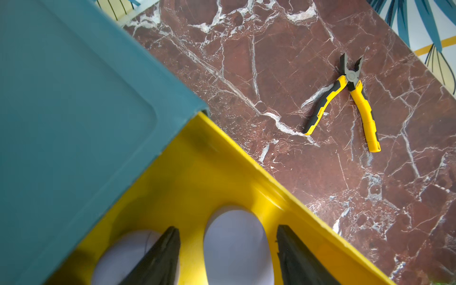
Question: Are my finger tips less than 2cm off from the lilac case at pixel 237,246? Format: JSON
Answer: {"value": true}

